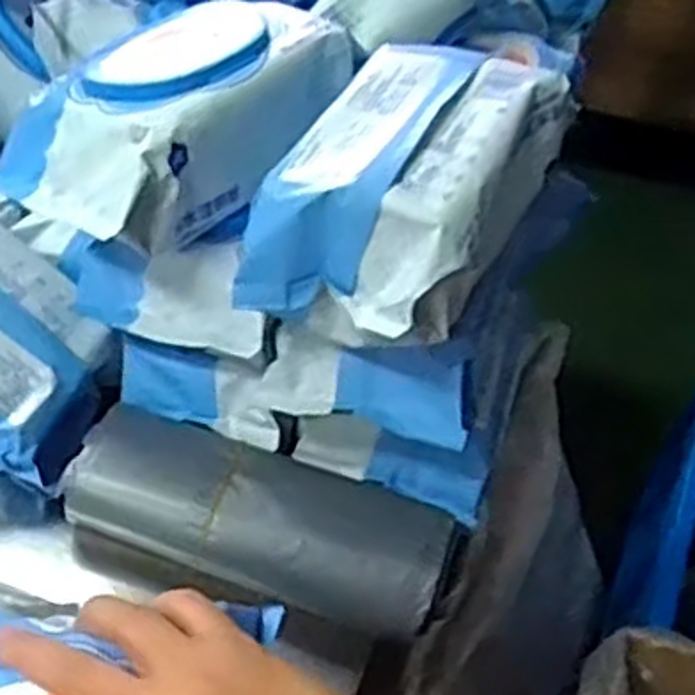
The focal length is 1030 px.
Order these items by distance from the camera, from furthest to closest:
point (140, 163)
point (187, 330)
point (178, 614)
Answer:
point (187, 330) → point (140, 163) → point (178, 614)

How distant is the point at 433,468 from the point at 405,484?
0.062 feet

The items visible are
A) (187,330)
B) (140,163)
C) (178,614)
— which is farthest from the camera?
(187,330)

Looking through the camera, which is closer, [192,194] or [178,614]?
[178,614]

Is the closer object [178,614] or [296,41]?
[178,614]

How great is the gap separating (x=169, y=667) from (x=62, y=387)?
0.758 ft

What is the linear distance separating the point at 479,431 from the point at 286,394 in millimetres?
109

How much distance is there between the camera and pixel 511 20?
871 millimetres

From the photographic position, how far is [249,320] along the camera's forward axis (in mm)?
540

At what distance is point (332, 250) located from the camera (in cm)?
48.0

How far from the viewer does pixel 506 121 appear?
0.515 meters

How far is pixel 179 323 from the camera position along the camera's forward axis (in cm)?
54.6

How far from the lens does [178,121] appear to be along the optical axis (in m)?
0.494

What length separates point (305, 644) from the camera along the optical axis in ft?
1.733

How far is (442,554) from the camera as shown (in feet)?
1.737

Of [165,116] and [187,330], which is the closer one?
[165,116]

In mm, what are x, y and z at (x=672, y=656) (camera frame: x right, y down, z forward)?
(228, 220, 745)

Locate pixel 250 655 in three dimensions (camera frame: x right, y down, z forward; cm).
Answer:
(-3.6, 11.7, 37.9)

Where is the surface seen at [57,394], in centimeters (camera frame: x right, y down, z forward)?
(-16.1, 2.6, 55.9)

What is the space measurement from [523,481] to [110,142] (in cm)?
57.7

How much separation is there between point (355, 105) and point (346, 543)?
21.8 cm

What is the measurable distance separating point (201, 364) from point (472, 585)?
38.3 centimetres

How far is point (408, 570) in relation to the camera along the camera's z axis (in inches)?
20.51
